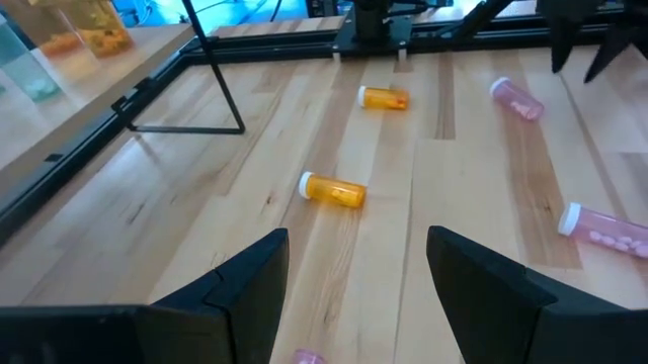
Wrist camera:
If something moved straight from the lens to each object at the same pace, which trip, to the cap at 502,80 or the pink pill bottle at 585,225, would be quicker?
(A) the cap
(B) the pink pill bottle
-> B
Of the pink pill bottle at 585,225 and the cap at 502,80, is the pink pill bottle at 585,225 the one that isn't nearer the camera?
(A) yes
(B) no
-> B
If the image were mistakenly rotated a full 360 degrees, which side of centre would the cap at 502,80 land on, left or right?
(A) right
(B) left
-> A
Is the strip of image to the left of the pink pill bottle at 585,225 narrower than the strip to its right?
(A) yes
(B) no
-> B
